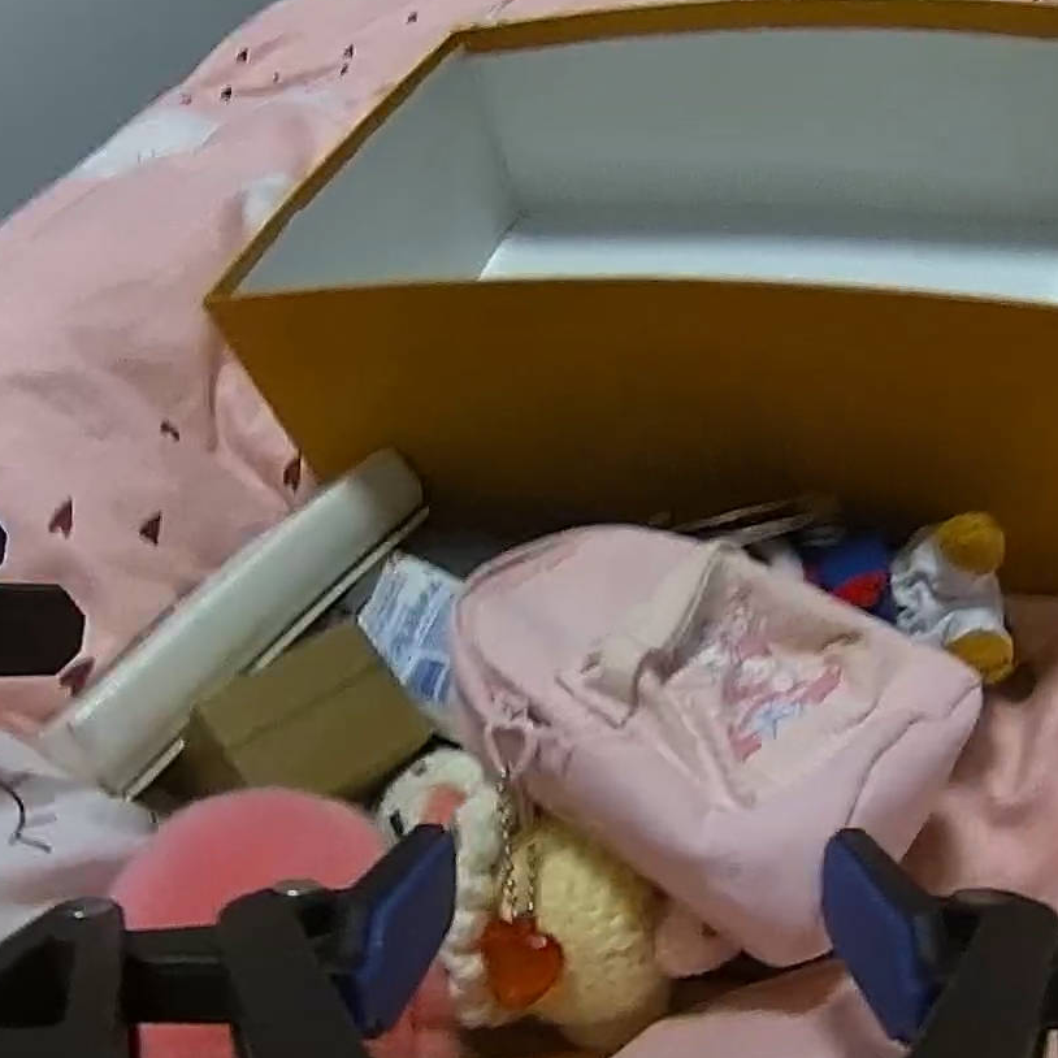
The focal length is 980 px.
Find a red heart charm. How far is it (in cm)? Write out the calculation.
Location: (523, 961)
Opposite edges: (483, 933), (548, 993)
Apparent size = sqrt((548 - 483)^2 + (993 - 933)^2) = 88 px
Actual size: about 1.9 cm
Distance = focal length * actual size / apparent size = 980 * 1.9 / 88 = 21.2 cm
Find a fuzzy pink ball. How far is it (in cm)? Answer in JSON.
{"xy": [243, 861], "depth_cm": 20.4}
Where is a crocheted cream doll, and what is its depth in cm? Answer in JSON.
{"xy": [581, 900], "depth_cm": 20.8}
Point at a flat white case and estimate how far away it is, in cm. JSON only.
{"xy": [243, 627], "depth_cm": 30.0}
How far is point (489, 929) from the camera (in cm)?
20.3
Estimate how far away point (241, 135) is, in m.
0.50
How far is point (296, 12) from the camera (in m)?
0.81
